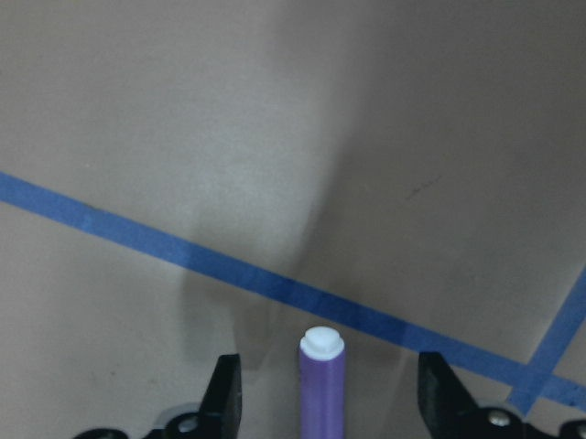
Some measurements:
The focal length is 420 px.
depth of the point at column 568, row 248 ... 14.5 cm
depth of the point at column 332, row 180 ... 14.1 cm
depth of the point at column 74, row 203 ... 14.5 cm
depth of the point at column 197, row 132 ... 13.8 cm
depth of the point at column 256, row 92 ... 13.4 cm
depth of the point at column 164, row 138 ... 13.8 cm
